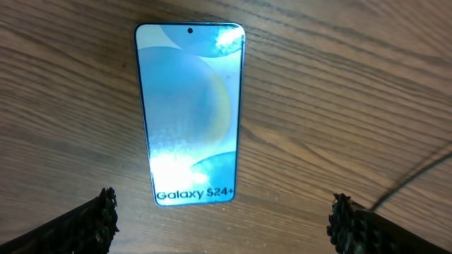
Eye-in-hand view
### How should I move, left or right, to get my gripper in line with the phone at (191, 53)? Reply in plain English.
Relative to the end effector, the phone at (191, 53) falls on the left.

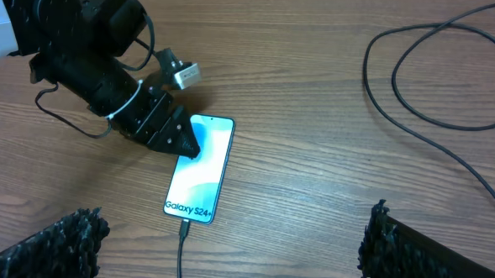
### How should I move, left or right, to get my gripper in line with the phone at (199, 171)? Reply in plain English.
Relative to the end effector, the phone at (199, 171) falls on the left.

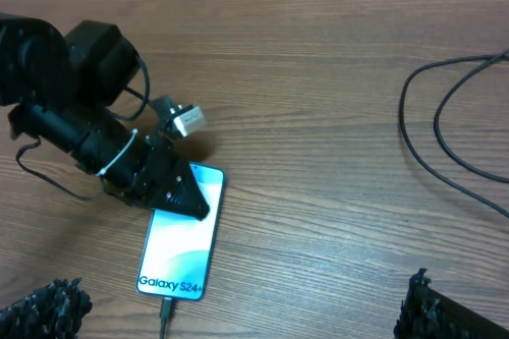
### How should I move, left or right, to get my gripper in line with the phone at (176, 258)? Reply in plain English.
Relative to the end effector, the phone at (176, 258) falls on the left.

